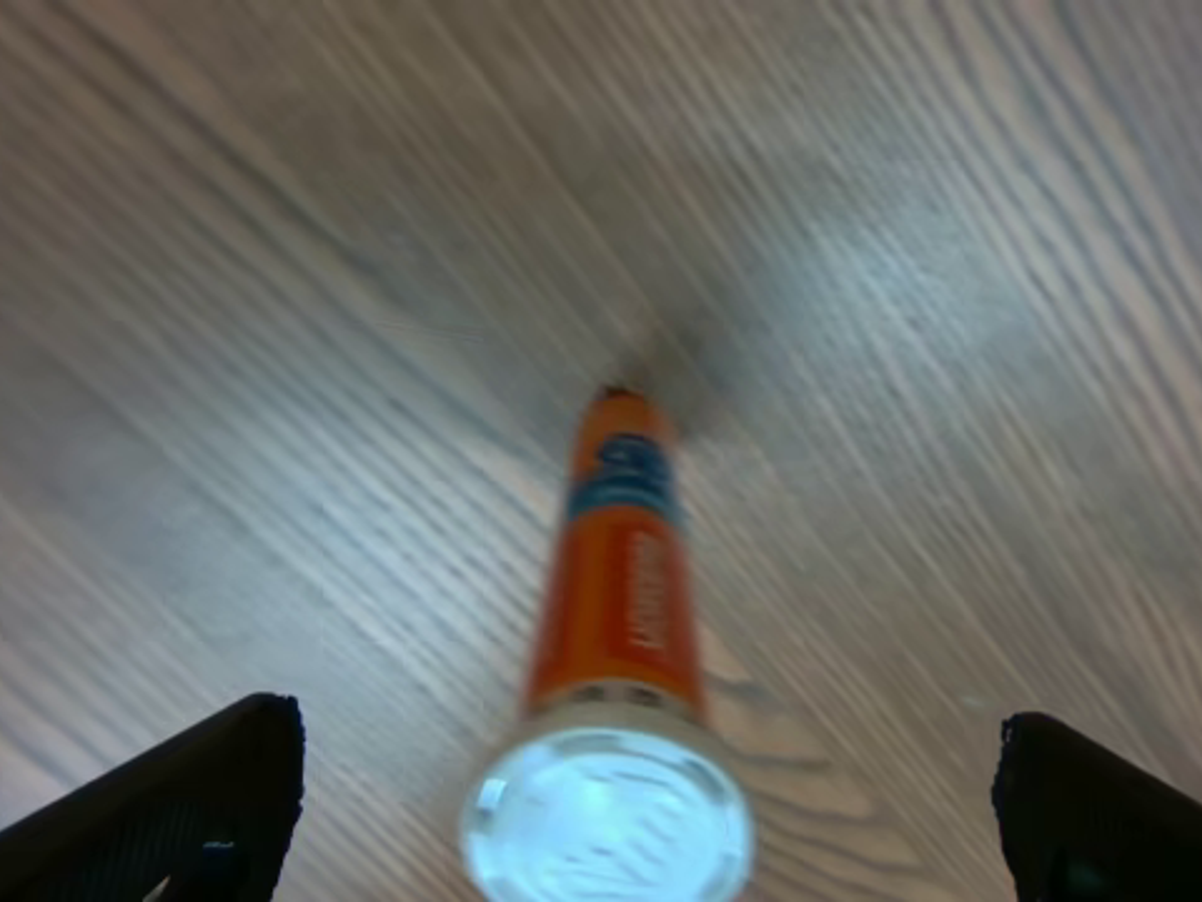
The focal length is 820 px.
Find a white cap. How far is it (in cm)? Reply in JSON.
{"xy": [607, 810], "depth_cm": 9.3}
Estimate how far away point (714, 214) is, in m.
0.200
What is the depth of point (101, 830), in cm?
6.2
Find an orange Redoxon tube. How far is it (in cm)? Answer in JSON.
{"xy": [619, 655], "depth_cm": 10.6}
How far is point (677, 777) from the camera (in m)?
0.093
